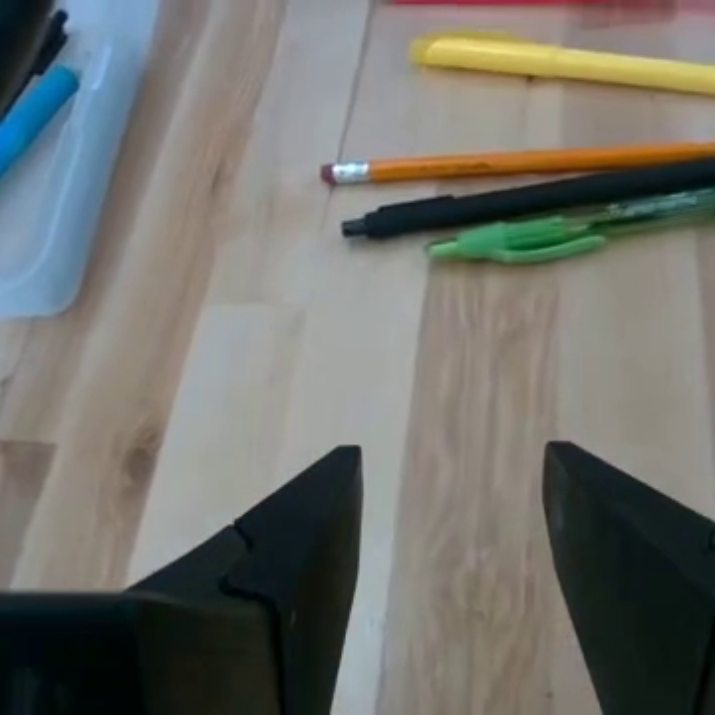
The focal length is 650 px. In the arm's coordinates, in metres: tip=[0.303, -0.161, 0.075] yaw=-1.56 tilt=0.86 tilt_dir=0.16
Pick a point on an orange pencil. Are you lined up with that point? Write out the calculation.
Orange pencil: pixel (582, 153)
Going straight down, the gripper lands at: (486, 573)
Offset right in the image ≈ 0.046 m
Offset up in the image ≈ 0.145 m
Image right, in the arm's axes = (cos(yaw), sin(yaw)) = (cos(-1.56), sin(-1.56)) = (0.011, -1.000)
Image up, in the arm's axes = (-sin(yaw), cos(yaw)) = (1.000, 0.011)
Move = offset right * image right + offset up * image up = 0.046 * (0.011, -1.000) + 0.145 * (1.000, 0.011) = (0.146, -0.044) m
New position = tip + move = (0.303, -0.161) + (0.146, -0.044) = (0.449, -0.205) m
Length of the move = sqrt(0.146^2 + (-0.044)^2) = 0.152 m
Lined up (within 0.02 m)? 0.152 >= 0.02, so no
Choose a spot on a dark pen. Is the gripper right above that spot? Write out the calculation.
Dark pen: pixel (555, 195)
Going straight down, the gripper lands at: (486, 573)
Offset right in the image ≈ 0.033 m
Offset up in the image ≈ 0.126 m
Image right, in the arm's axes = (cos(yaw), sin(yaw)) = (cos(-1.56), sin(-1.56)) = (0.011, -1.000)
Image up, in the arm's axes = (-sin(yaw), cos(yaw)) = (1.000, 0.011)
Move = offset right * image right + offset up * image up = 0.033 * (0.011, -1.000) + 0.126 * (1.000, 0.011) = (0.126, -0.032) m
New position = tip + move = (0.303, -0.161) + (0.126, -0.032) = (0.429, -0.193) m
Length of the move = sqrt(0.126^2 + (-0.032)^2) = 0.130 m
Lined up (within 0.02 m)? 0.130 >= 0.02, so no
